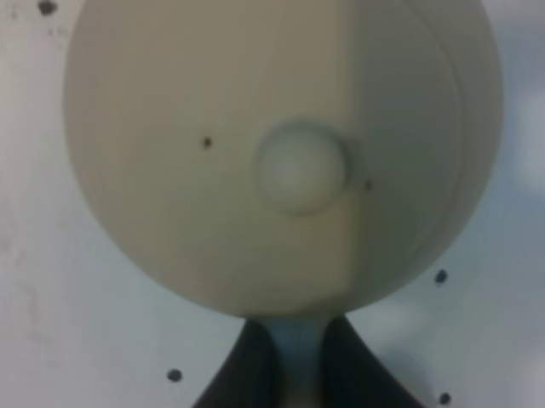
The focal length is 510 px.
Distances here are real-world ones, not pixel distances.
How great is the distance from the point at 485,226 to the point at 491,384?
9.1cm

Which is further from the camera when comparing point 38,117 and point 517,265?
point 517,265

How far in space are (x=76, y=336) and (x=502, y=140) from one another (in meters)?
0.22

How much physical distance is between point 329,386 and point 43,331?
0.554 feet

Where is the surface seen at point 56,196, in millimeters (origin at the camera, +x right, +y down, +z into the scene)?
(-89, -4, 214)

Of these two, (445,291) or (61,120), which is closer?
(61,120)

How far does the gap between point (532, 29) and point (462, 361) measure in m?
0.17

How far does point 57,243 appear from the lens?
0.22 meters

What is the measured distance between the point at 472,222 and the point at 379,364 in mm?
186

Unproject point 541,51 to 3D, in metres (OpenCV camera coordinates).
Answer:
(0.128, -0.074, 0.244)

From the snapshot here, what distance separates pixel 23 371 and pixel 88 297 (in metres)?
0.04

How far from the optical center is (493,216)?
10.22 inches

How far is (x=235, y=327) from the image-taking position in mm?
243

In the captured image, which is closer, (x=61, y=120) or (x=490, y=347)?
(x=61, y=120)

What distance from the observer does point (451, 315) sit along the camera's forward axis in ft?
0.88

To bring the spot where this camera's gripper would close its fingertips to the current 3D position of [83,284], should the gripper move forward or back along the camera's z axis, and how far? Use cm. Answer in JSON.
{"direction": "forward", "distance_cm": 10.5}

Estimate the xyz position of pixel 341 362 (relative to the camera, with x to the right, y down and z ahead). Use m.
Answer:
(0.013, 0.028, 0.094)

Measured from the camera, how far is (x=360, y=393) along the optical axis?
8.3 centimetres

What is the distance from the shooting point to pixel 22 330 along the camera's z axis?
0.22 metres

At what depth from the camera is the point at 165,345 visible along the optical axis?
238mm

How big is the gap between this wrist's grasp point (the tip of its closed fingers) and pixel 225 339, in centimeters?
13.1

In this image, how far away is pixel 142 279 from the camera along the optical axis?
0.23m

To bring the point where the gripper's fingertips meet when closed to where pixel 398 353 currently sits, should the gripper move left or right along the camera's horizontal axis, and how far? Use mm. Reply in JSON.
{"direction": "right", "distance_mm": 61}

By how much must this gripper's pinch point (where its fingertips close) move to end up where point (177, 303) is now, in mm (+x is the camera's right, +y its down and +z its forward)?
(-47, 13, 115)

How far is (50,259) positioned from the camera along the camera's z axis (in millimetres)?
219
